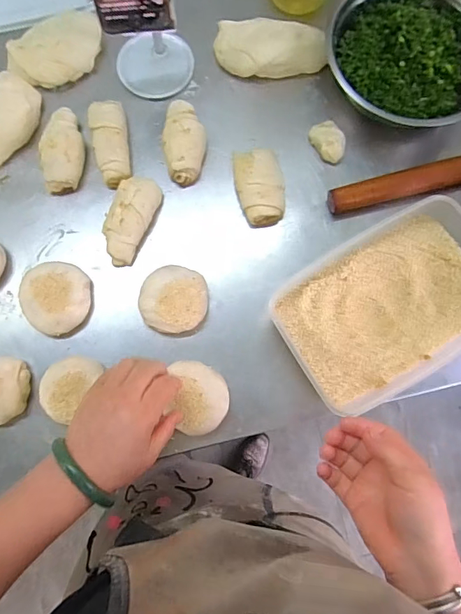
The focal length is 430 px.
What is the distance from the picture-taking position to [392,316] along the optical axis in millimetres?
469

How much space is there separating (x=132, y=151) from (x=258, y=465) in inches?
36.27

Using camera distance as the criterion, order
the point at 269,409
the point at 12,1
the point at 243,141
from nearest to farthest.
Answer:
the point at 269,409 < the point at 243,141 < the point at 12,1

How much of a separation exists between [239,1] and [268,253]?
0.395 m

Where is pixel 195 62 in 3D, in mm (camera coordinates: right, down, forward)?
(-45, -314, 553)

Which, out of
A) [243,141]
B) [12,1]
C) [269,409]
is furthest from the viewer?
[12,1]

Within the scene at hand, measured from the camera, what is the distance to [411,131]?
0.551m

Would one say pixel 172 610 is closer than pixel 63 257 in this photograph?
Yes

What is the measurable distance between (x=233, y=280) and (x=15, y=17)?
0.480m

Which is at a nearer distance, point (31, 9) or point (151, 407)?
point (151, 407)

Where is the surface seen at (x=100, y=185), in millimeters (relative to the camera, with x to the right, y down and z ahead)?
(-159, -149, 530)

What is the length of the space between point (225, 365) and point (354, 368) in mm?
140

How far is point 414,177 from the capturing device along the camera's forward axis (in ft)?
1.666

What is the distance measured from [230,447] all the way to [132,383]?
2.866 ft

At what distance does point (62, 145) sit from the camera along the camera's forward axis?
1.627 ft

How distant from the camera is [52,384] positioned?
1.491 ft

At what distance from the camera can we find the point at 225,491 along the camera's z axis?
1.938 feet

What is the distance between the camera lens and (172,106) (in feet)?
1.720

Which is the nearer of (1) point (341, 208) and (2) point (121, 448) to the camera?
(2) point (121, 448)

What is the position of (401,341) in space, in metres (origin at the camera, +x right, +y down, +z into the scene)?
(0.182, 0.037, 0.458)

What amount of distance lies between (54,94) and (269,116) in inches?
10.70

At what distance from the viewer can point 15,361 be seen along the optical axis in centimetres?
47.2

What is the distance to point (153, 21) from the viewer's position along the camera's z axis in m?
0.460
